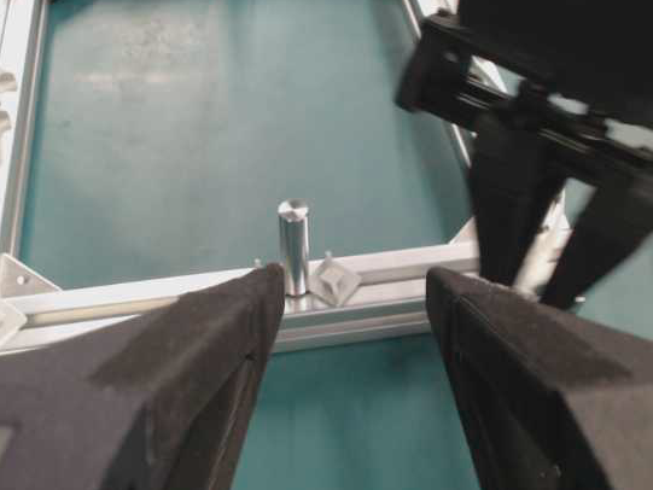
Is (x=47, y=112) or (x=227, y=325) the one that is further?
(x=47, y=112)

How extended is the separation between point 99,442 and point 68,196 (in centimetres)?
37.4

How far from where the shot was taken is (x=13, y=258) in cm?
35.8

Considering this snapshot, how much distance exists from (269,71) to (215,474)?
0.400 m

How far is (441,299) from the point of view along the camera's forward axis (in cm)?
14.3

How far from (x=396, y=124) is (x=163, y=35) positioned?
0.573 feet

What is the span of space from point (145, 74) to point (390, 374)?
26.1 centimetres

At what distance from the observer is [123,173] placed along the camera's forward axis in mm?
434

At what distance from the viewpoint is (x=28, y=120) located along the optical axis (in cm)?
44.3

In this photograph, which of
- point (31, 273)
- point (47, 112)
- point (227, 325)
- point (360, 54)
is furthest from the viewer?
point (360, 54)

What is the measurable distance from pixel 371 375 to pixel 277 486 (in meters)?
0.067

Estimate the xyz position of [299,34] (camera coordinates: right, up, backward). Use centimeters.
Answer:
(-1.8, 14.3, -52.1)

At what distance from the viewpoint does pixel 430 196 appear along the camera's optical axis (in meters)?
0.427

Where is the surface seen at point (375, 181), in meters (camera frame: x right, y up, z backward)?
(0.028, 0.036, -0.433)

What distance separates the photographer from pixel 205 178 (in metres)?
0.433

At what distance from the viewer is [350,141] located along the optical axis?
0.454 meters

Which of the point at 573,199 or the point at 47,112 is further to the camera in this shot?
the point at 47,112

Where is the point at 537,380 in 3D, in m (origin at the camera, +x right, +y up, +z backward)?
(0.023, -0.015, -0.085)

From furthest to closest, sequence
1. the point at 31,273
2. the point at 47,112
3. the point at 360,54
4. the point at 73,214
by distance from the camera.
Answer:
the point at 360,54 → the point at 47,112 → the point at 73,214 → the point at 31,273

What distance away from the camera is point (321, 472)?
0.323 m

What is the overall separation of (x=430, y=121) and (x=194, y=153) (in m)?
0.143

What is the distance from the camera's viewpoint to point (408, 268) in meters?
0.358
